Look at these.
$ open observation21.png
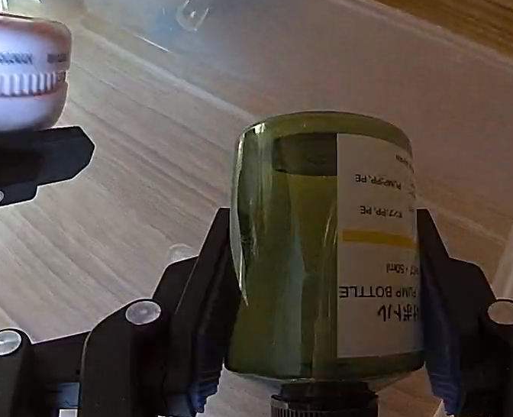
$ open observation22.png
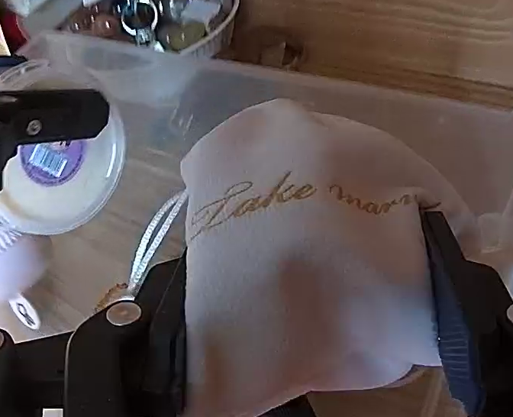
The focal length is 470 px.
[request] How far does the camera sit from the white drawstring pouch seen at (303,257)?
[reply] 0.097 m.
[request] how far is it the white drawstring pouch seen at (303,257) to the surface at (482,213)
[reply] 0.121 m.
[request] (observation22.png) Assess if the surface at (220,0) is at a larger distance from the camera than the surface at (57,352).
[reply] Yes.
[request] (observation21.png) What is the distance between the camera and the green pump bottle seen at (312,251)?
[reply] 0.084 m.
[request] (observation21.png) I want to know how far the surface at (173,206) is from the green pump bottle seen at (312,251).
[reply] 0.108 m.
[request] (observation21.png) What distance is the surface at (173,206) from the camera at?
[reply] 0.183 m.
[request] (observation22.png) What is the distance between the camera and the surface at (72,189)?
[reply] 0.184 m.
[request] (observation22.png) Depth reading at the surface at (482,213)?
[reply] 0.183 m.
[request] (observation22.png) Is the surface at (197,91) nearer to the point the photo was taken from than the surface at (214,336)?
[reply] No.
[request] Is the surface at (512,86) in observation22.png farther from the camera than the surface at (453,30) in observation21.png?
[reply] Yes.
